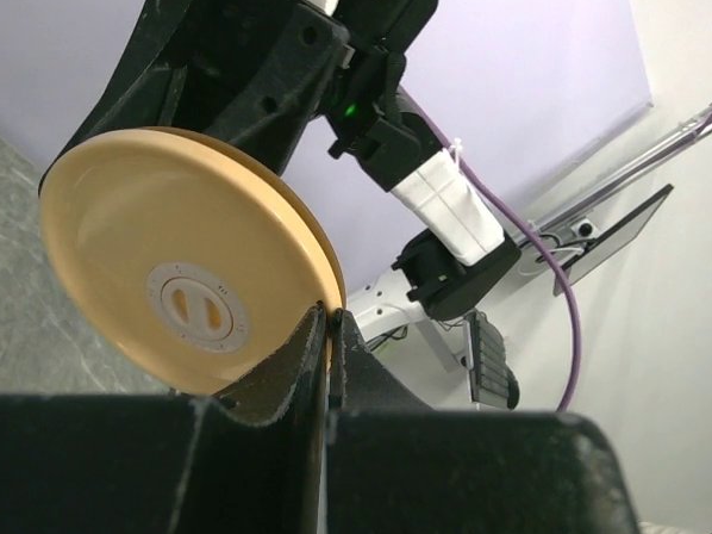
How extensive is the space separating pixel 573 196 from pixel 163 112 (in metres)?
0.875

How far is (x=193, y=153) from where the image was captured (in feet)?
0.471

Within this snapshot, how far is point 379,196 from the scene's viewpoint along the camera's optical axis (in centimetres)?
82.4

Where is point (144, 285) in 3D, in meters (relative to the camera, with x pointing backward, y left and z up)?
(-0.190, 0.087, -0.008)

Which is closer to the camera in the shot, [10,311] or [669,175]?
[10,311]

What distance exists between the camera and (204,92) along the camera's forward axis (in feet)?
0.711

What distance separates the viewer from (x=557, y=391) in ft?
4.277

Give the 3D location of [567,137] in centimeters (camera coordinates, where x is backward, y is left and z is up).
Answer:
(-85.7, -39.0, 23.8)

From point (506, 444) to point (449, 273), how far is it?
0.493 metres

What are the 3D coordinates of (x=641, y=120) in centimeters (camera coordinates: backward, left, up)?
(-87.0, -53.5, 27.4)

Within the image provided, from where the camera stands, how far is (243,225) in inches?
6.01

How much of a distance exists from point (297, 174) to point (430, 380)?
0.582 metres

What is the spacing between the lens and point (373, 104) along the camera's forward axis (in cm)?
30.4

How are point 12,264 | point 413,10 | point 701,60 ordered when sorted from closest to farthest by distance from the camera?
point 413,10
point 12,264
point 701,60

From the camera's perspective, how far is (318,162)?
2.520ft

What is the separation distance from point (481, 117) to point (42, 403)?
2.778ft

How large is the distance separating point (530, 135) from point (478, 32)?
214 mm

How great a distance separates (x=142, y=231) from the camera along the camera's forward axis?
0.175m

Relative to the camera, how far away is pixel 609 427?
143.7 centimetres

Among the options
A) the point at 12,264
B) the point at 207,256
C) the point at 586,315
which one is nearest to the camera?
the point at 207,256

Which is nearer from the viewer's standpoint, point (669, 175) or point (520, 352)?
point (669, 175)

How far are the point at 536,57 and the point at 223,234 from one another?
768 mm

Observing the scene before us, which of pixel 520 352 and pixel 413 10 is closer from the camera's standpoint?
pixel 413 10
